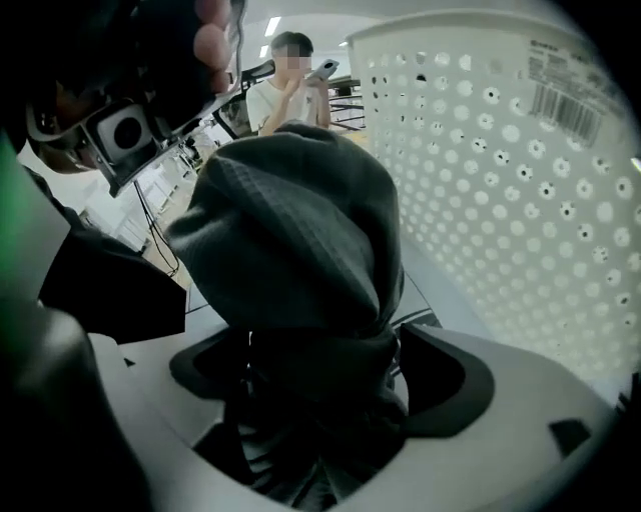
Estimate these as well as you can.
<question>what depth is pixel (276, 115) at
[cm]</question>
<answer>about 55.7 cm</answer>
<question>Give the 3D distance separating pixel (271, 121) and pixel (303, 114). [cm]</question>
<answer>about 19.3 cm</answer>
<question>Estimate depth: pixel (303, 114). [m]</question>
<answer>about 0.639 m</answer>
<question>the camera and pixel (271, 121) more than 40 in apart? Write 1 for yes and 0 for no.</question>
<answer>0</answer>
